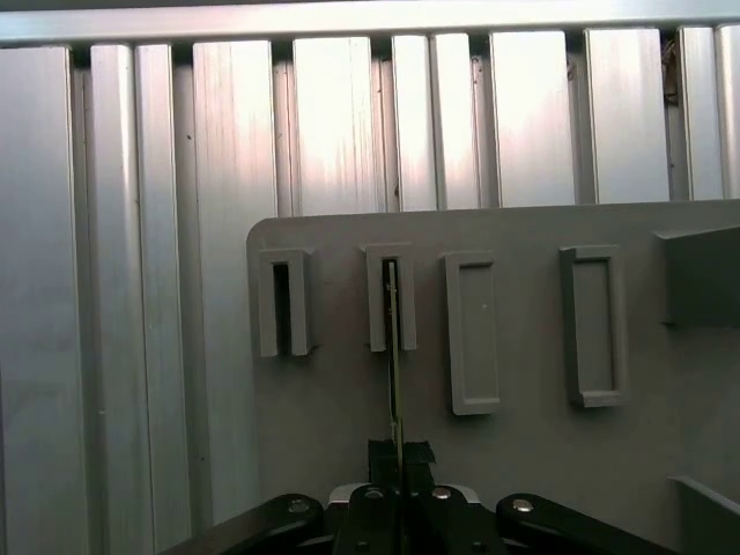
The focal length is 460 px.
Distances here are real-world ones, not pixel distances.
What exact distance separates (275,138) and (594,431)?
171 millimetres

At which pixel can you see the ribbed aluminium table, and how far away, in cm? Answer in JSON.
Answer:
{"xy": [140, 256], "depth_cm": 18.1}

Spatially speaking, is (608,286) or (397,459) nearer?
(397,459)

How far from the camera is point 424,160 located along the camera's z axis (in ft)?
0.60

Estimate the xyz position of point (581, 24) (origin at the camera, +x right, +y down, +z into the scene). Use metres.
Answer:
(0.087, -0.106, 0.186)

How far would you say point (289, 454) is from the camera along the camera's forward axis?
17.4 cm

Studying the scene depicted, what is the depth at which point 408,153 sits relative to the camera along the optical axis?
0.18 metres

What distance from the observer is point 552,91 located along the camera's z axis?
18.5cm

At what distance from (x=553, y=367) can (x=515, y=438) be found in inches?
1.23

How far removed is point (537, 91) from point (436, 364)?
11.7 centimetres

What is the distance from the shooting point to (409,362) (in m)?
0.17

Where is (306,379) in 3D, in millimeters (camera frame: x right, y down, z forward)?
(-23, 36, 174)

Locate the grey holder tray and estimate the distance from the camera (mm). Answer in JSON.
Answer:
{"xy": [532, 464], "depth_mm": 175}

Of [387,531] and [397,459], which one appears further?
[397,459]

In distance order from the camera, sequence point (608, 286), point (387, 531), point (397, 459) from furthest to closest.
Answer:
point (608, 286), point (397, 459), point (387, 531)

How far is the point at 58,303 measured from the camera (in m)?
0.18

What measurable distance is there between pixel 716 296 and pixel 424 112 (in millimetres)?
124

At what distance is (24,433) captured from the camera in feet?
0.58

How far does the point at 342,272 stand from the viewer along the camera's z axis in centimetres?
17.4
